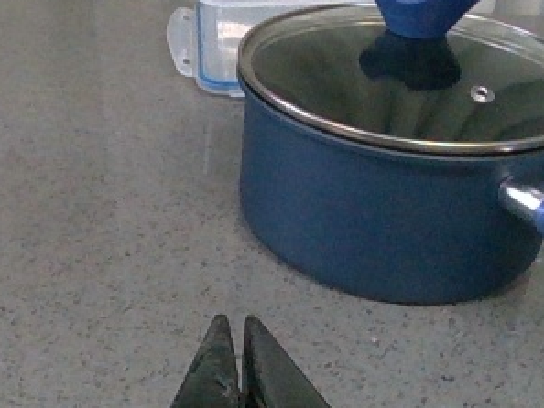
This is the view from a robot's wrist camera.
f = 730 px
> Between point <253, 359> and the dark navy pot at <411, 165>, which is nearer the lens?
Point <253, 359>
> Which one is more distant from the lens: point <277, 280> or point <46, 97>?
Point <46, 97>
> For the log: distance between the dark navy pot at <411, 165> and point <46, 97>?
Around 31 cm
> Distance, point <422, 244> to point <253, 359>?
Around 24 cm
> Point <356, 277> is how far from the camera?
Around 34 cm
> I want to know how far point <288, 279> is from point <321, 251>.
Around 3 cm
